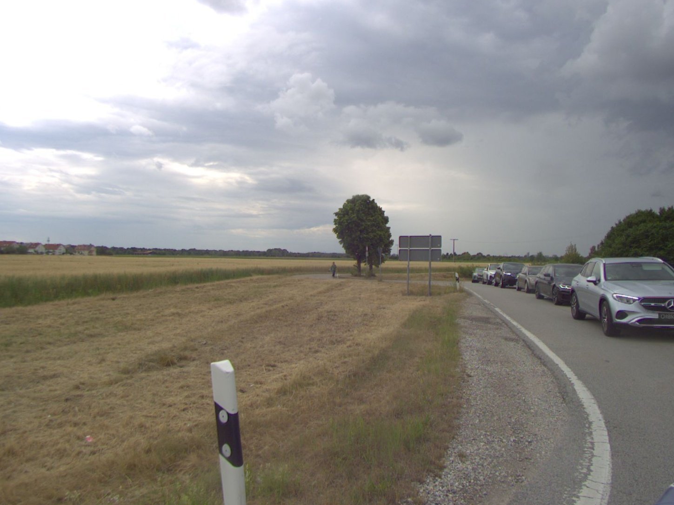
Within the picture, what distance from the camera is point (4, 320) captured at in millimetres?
10632

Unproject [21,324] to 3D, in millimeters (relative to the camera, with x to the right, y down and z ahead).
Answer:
(-7424, 1628, 10502)

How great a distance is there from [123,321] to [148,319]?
0.81 meters

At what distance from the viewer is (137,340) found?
8951mm

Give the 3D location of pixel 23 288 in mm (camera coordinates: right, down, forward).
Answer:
(-11120, 1214, 15812)

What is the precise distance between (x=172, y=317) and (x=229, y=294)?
7.84 metres

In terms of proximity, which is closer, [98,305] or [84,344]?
[84,344]

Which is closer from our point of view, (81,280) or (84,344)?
(84,344)

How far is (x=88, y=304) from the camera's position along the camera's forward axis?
14.2 metres

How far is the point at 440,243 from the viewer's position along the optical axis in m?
23.0

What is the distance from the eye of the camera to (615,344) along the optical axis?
879 centimetres

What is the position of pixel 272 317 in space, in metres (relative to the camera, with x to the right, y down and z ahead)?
(-1.75, 1.69, 12.50)

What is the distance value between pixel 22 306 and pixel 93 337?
22.7ft

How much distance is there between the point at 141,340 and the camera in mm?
8918

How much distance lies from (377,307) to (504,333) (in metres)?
6.22

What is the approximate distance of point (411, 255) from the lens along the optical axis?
23.5m

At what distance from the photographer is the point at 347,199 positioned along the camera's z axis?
48.8 meters

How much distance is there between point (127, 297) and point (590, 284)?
1529 centimetres

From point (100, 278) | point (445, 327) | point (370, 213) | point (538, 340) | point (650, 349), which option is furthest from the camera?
point (370, 213)

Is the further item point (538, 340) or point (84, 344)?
point (538, 340)

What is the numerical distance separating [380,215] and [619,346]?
4623cm

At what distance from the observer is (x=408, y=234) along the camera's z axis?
2343 centimetres

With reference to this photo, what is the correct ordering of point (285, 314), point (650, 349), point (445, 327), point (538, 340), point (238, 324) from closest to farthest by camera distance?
1. point (650, 349)
2. point (538, 340)
3. point (445, 327)
4. point (238, 324)
5. point (285, 314)
